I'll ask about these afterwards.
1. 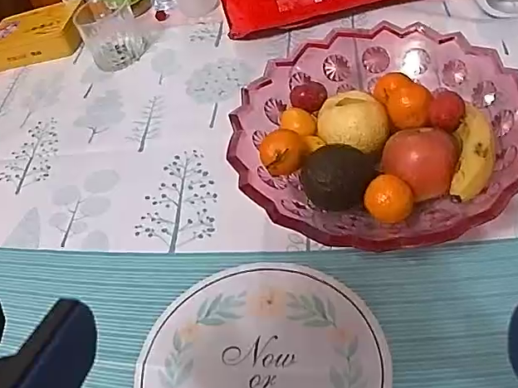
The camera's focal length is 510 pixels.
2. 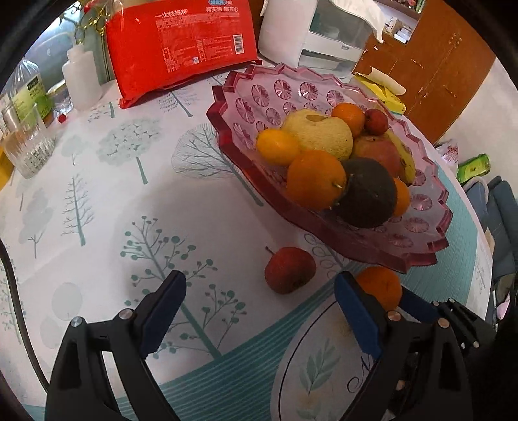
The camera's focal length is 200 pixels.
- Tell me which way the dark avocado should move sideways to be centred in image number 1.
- left
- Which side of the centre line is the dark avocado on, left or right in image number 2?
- right
